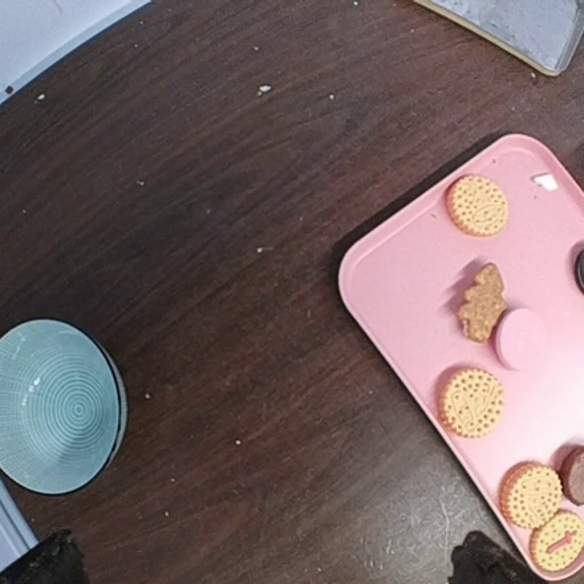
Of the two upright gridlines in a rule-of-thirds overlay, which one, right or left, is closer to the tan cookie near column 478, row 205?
right
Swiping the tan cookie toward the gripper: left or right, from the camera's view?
left
